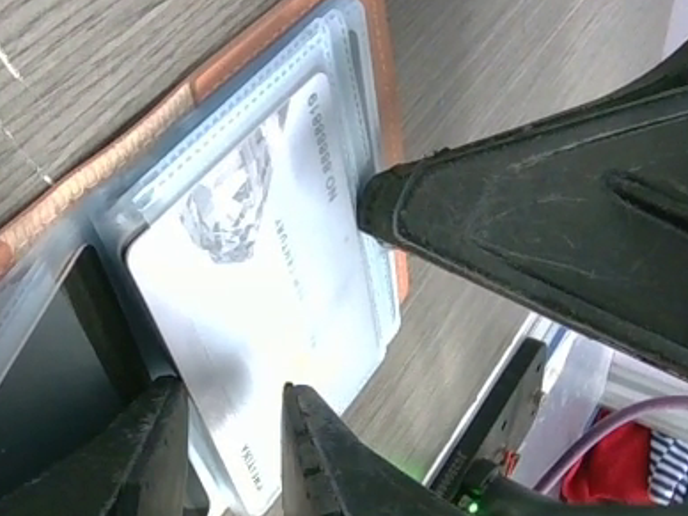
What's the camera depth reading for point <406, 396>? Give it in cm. 27.8 cm
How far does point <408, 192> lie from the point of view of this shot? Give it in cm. 13.5 cm
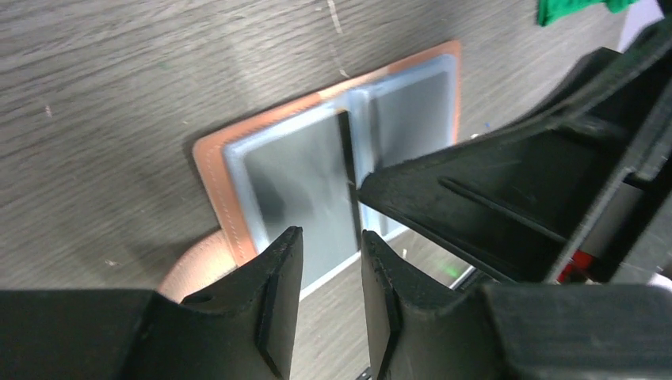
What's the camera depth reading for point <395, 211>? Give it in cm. 14.5 cm
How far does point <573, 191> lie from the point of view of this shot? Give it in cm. 12.0 cm
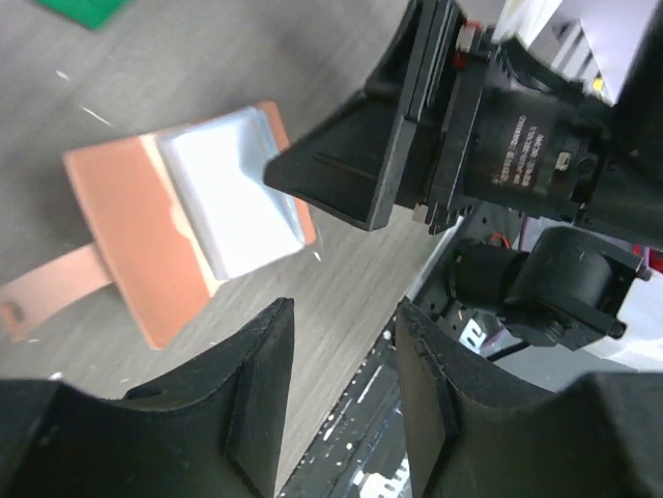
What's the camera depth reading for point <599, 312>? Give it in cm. 29.3 cm
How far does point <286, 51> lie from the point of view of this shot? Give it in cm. 30.7 cm
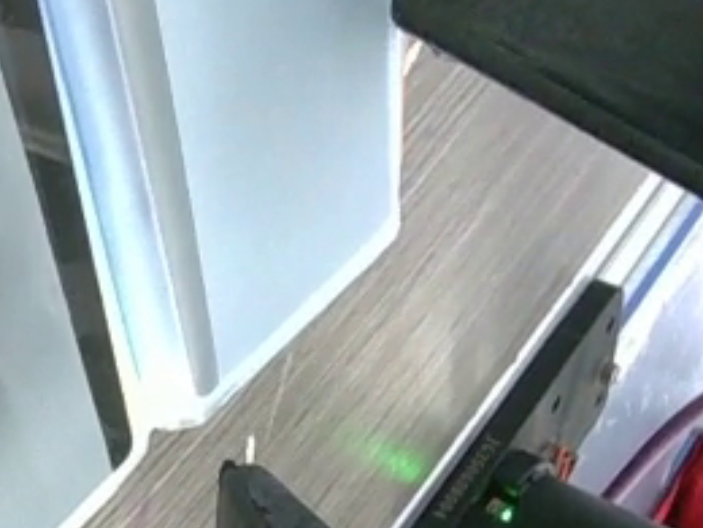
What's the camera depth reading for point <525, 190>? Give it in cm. 33.1 cm
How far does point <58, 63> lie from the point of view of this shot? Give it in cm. 13.9 cm
